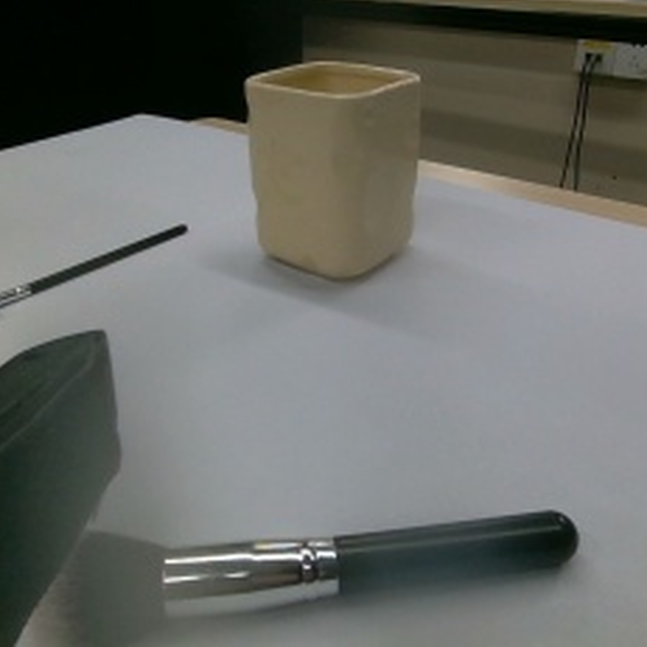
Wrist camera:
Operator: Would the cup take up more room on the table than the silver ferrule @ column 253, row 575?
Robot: Yes
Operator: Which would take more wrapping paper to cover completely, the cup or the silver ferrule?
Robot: The cup
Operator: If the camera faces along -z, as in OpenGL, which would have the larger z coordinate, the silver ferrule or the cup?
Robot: The silver ferrule
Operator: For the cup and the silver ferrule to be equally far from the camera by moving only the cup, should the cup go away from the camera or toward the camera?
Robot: Toward the camera
